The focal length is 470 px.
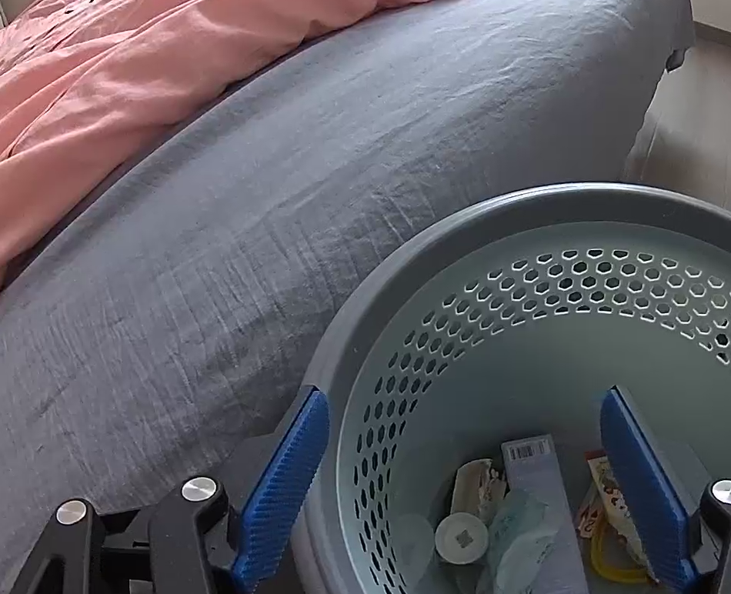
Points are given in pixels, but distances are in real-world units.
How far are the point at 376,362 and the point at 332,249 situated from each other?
0.057 meters

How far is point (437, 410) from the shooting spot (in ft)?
0.903

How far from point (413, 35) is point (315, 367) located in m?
0.279

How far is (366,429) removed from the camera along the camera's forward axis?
8.08 inches

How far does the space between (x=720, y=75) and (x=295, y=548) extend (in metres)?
1.764

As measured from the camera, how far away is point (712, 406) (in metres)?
0.234

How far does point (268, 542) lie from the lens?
0.081 meters

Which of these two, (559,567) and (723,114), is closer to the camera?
(559,567)

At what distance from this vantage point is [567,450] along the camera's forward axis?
0.355 m

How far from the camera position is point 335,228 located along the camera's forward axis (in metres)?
0.228

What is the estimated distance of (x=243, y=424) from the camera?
18.8 cm

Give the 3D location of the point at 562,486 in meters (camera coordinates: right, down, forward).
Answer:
(0.150, 0.153, 0.330)

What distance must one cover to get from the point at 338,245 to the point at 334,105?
0.352ft

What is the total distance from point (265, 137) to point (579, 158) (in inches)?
10.61

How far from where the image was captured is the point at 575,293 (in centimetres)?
25.9

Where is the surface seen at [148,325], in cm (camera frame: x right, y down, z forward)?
(-9.9, 1.3, 19.9)

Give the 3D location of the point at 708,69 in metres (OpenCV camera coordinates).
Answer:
(1.123, -0.790, 1.159)

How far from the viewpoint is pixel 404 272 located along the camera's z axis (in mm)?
204

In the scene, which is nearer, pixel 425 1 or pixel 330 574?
pixel 330 574

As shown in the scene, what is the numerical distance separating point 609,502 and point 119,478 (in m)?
0.323

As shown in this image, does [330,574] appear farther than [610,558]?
No

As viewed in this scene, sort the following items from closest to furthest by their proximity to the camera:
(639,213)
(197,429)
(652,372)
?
(197,429) → (639,213) → (652,372)

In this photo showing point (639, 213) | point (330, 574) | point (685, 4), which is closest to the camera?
point (330, 574)
